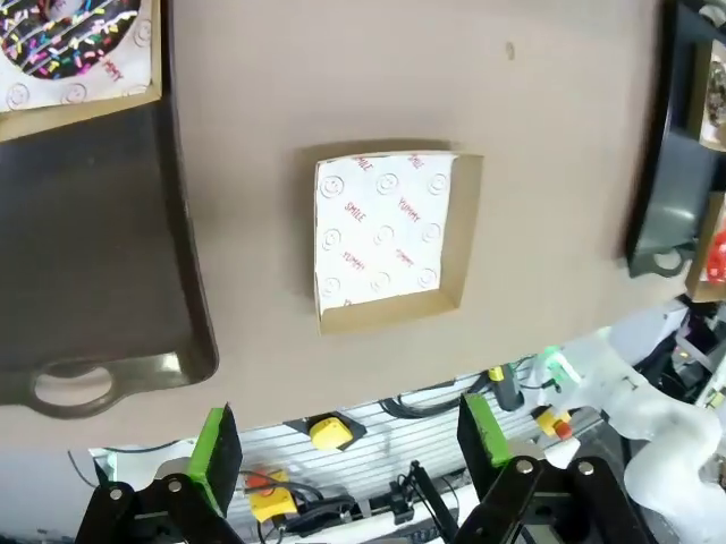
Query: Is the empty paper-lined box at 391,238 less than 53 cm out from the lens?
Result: Yes.
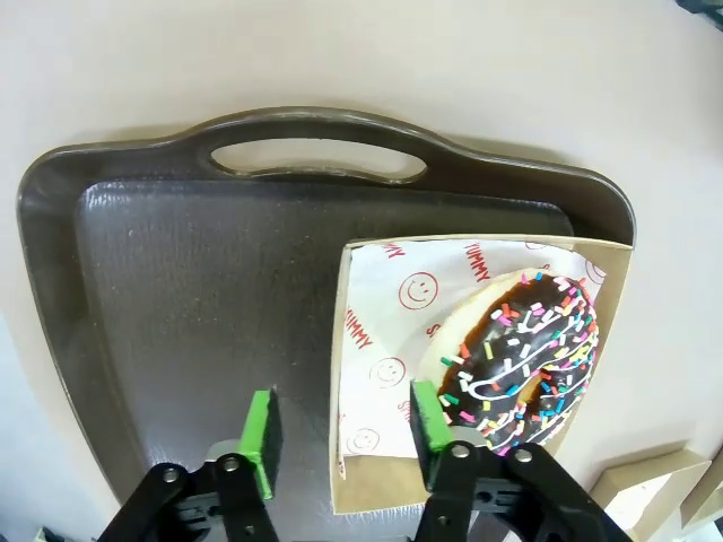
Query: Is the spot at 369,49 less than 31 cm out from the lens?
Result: Yes.
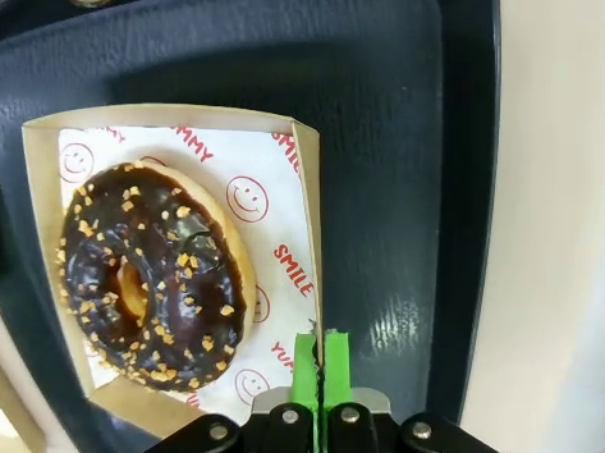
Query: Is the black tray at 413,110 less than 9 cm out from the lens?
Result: No.
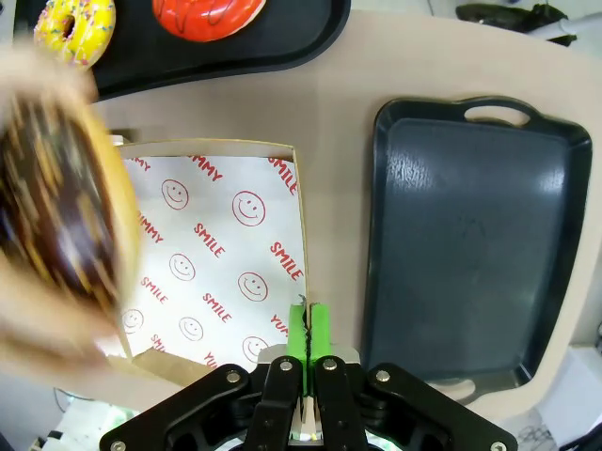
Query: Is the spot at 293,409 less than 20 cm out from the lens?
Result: Yes.
